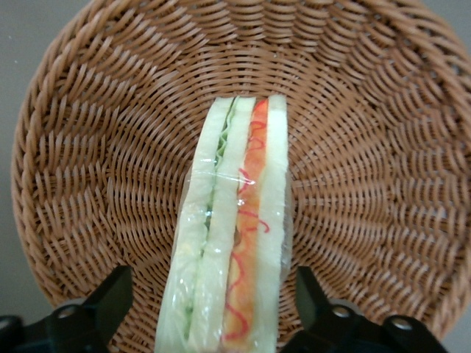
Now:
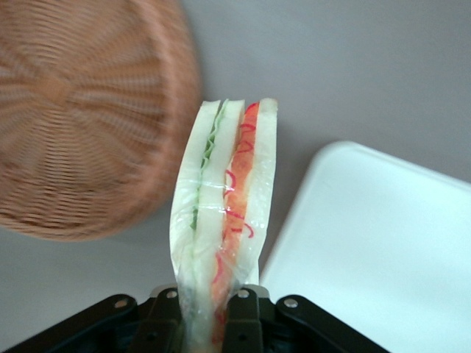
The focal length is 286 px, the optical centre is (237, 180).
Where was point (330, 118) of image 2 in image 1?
out of view
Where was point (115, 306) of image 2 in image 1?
on the gripper
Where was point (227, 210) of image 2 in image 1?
moved
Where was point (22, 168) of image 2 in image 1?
[135, 262]
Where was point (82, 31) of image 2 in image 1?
[312, 150]
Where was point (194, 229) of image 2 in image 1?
moved
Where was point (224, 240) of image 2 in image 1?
moved
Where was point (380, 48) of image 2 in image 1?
out of view
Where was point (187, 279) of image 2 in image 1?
moved
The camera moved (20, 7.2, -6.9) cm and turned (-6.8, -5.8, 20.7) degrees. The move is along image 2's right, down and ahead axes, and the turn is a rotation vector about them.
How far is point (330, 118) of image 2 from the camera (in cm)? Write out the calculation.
In image 1: out of view, so can't triangulate
Depth by eye ≈ 28.6 cm
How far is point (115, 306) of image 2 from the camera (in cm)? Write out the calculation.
In image 1: it moves with the camera, so can't triangulate
Depth by eye ≈ 10.6 cm
